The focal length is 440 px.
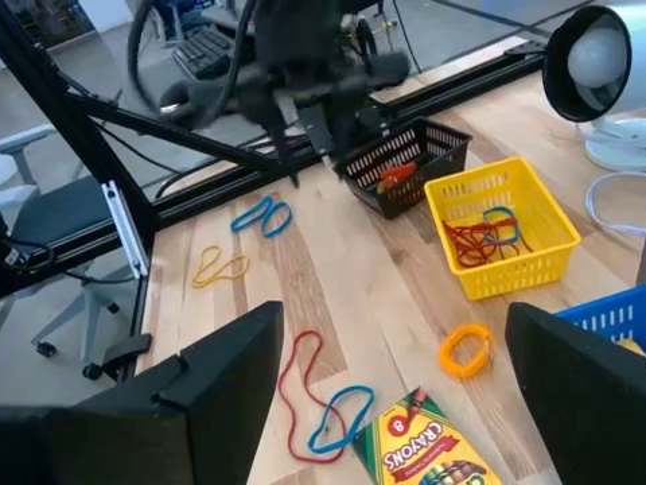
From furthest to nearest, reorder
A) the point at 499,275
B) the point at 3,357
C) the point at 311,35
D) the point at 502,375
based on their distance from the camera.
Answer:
1. the point at 3,357
2. the point at 499,275
3. the point at 502,375
4. the point at 311,35

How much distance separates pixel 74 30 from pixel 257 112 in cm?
590.9

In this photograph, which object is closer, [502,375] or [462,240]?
[502,375]

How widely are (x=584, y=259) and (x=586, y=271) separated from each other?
1.7cm

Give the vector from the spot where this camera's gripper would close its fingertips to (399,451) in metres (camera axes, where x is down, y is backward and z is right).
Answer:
(0.141, -0.220, 0.040)

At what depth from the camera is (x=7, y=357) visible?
2157 millimetres

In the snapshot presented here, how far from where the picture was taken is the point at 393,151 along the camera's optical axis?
62.7 cm

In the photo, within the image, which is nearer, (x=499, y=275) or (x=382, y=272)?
(x=499, y=275)

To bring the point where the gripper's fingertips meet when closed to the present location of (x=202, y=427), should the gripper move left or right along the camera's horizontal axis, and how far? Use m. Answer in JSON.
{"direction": "left", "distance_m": 0.036}

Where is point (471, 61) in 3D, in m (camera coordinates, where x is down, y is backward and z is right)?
(-0.349, -0.822, 0.287)

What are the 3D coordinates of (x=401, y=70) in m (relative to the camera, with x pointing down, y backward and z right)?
(-0.141, -0.356, 0.065)

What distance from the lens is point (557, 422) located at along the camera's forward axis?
3.18 inches

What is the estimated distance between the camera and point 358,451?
13.59 inches

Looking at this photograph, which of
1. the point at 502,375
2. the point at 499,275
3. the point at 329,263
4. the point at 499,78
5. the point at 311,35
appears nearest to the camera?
the point at 311,35

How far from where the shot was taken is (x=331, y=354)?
43.5cm

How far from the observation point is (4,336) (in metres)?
2.311

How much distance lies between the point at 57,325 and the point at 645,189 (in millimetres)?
2345

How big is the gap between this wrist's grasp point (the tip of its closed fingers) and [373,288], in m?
0.377

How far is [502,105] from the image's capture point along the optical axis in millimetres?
681

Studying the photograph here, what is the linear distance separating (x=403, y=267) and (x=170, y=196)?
0.481 meters

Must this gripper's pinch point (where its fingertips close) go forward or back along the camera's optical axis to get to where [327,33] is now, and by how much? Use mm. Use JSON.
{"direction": "forward", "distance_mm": 220}

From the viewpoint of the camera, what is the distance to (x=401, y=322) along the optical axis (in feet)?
1.427

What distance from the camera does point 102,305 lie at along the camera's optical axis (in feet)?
6.863

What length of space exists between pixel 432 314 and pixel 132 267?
0.456 meters

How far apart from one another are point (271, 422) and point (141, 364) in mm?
201

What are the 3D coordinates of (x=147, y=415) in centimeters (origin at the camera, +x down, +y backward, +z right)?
(2.1, -5.3, -2.1)

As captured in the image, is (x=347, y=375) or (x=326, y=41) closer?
(x=326, y=41)
